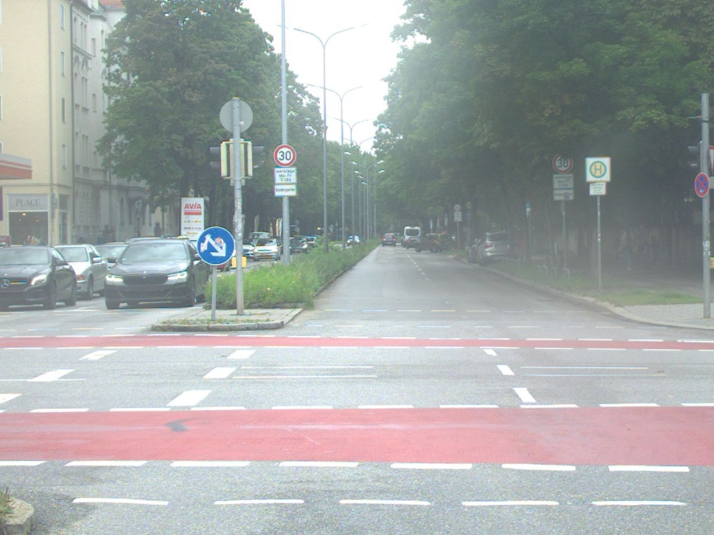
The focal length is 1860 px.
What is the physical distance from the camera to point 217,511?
33.4ft

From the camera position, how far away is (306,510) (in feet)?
33.5

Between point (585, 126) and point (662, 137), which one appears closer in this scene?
point (585, 126)

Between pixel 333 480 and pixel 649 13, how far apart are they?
121 feet

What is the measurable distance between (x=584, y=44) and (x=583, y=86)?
344 cm

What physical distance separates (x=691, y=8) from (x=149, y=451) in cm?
3745

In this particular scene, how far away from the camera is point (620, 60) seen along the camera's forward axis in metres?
45.5

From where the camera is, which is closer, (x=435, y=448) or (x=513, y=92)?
(x=435, y=448)

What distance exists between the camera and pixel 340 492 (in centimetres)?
1094

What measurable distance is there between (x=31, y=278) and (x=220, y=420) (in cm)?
2573

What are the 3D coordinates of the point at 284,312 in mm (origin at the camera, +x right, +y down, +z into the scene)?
(-1318, 805, 33881)

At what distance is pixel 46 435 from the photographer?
14.0 m

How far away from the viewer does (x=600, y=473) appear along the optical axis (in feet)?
38.6

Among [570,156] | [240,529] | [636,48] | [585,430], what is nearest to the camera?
[240,529]

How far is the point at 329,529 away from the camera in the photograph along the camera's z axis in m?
9.53

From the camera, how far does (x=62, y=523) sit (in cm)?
971

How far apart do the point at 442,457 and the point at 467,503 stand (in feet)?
6.73

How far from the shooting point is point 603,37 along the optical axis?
49898mm

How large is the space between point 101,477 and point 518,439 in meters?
3.30

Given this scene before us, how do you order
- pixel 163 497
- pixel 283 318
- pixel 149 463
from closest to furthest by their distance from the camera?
pixel 163 497 → pixel 149 463 → pixel 283 318

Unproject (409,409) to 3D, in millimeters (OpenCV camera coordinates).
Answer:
(446, 1209, 15914)

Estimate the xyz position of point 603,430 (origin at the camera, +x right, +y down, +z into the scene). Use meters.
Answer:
(1.88, 1.24, 14.13)
